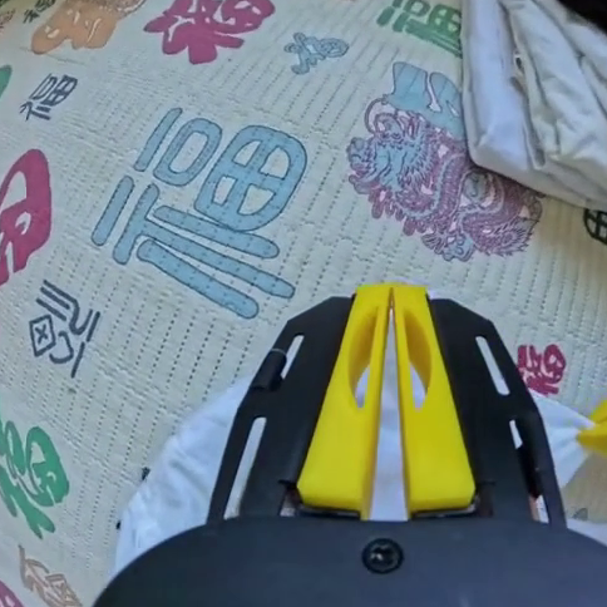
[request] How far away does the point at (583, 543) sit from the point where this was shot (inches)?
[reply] 1.5 in.
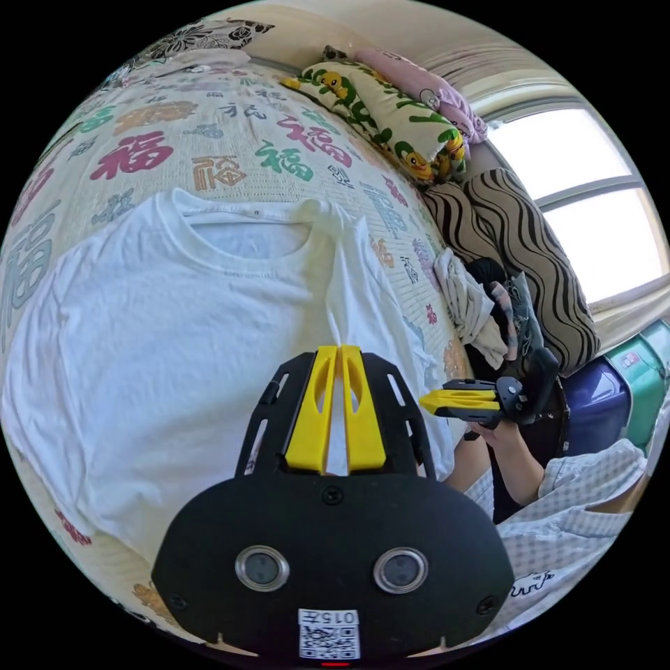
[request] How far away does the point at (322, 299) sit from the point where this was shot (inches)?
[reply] 9.4 in.
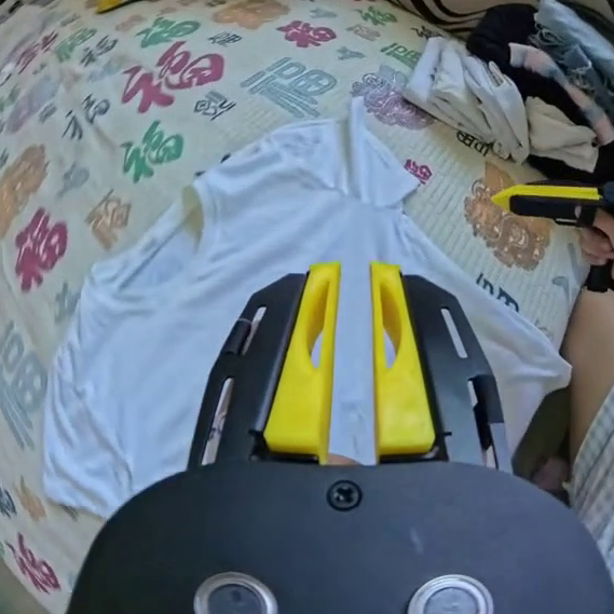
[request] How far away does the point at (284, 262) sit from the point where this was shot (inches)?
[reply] 15.8 in.
